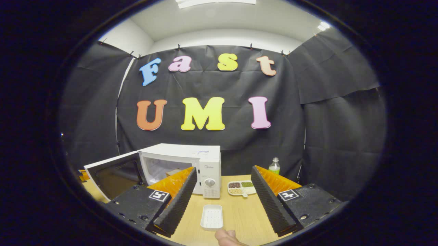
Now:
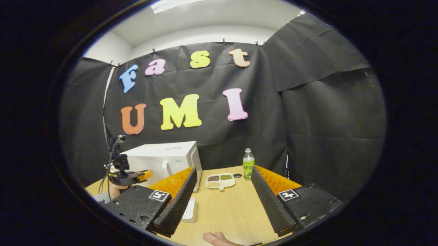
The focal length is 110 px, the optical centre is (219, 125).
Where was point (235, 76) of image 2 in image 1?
[261, 84]
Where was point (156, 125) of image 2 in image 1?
[176, 124]
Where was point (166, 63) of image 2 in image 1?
[192, 61]
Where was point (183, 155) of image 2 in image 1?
[214, 161]
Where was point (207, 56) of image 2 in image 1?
[235, 59]
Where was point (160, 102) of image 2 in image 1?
[183, 101]
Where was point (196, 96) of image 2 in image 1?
[221, 100]
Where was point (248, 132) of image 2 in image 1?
[269, 141]
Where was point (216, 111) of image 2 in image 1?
[240, 117]
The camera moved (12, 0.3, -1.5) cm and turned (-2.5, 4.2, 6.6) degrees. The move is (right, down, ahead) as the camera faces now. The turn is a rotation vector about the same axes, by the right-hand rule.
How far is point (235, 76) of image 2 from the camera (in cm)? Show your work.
Match in image 1: (261, 84)
Lens distortion: too large to triangulate
Depth by eye ~ 86.3 cm
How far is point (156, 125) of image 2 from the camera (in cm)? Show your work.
Match in image 1: (176, 124)
Lens distortion: too large to triangulate
Depth by eye ~ 79.7 cm
